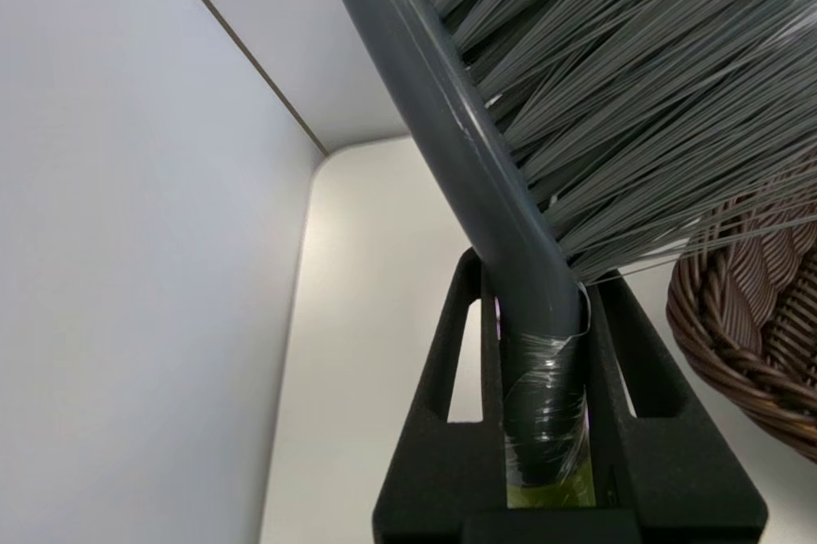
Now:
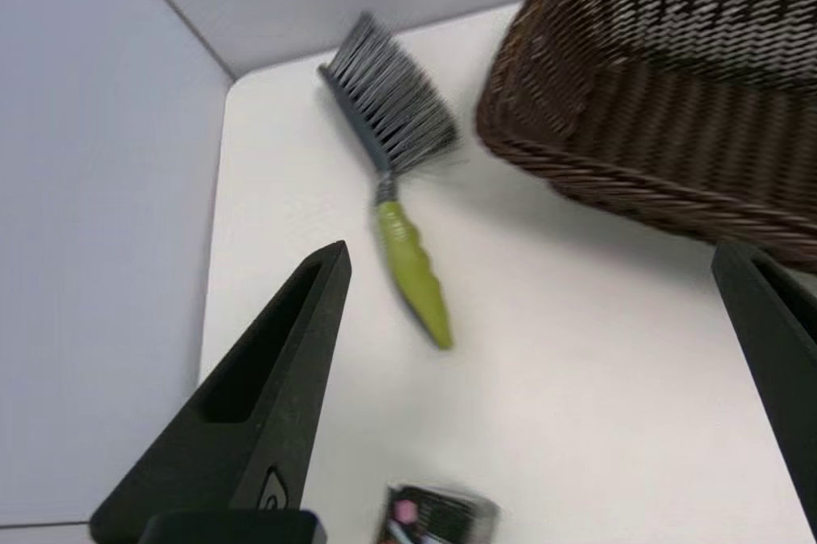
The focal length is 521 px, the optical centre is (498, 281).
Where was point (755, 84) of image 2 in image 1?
out of view
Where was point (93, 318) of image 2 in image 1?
out of view
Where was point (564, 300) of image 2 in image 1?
out of view
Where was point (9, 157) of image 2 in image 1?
out of view
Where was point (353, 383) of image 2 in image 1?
out of view
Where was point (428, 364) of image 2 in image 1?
out of view
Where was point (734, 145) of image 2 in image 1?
out of view
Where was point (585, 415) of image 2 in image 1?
out of view
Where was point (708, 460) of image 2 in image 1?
out of view
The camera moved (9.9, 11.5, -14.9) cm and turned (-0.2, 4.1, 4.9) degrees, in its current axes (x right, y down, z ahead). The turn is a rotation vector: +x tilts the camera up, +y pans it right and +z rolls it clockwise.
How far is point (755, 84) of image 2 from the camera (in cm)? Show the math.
Same point in image 1: out of view, so can't triangulate
Depth: about 40.3 cm
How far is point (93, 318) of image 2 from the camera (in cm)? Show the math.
Same point in image 1: out of view, so can't triangulate
Depth: about 33.2 cm
